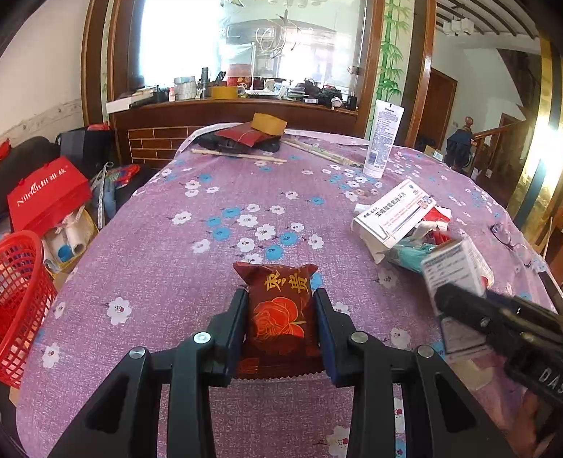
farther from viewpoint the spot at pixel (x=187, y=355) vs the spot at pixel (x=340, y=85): spot at pixel (x=340, y=85)
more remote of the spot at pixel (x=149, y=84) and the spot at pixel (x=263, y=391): spot at pixel (x=149, y=84)
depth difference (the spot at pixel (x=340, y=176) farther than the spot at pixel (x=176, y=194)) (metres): 0.112
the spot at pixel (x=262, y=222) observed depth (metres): 0.258
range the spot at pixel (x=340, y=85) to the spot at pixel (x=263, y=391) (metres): 1.117
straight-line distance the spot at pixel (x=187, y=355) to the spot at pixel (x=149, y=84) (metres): 1.353
